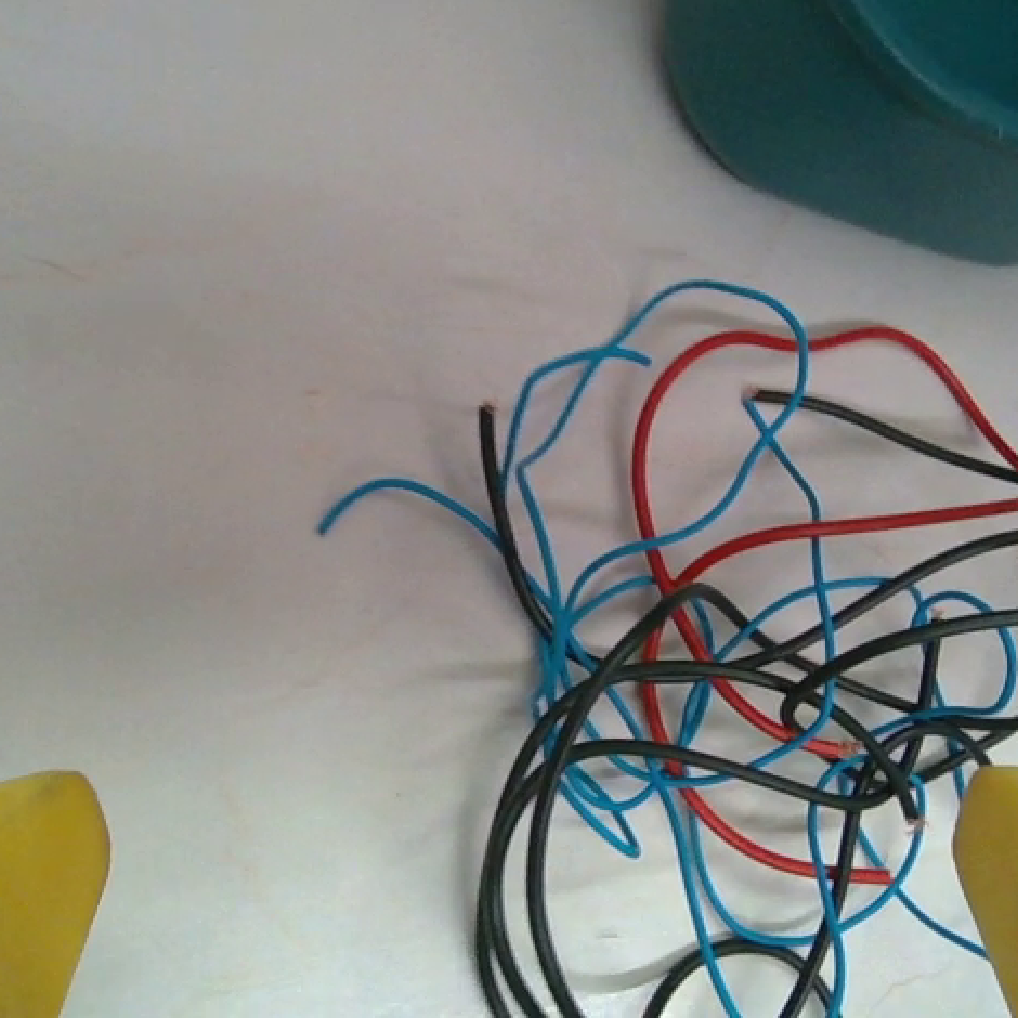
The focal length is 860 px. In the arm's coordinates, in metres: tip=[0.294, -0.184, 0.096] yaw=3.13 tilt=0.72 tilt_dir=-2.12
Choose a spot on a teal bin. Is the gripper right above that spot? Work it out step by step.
Teal bin: pixel (993, 120)
Where the gripper would land: (359, 735)
Offset right in the image ≈ 0.103 m
Offset up in the image ≈ 0.114 m
Image right, in the arm's axes = (cos(yaw), sin(yaw)) = (cos(3.13), sin(3.13)) = (-1.000, 0.012)
Image up, in the arm's axes = (-sin(yaw), cos(yaw)) = (-0.012, -1.000)
Move = offset right × image right + offset up × image up = 0.103 × (-1.000, 0.012) + 0.114 × (-0.012, -1.000) = (-0.104, -0.113) m
New position = tip + move = (0.294, -0.184) + (-0.104, -0.113) = (0.190, -0.297) m
Distance to move = √((-0.104)² + (-0.113)²) = 0.154 m
Lined up (within 0.02 m)? 0.154 ≥ 0.02, so no
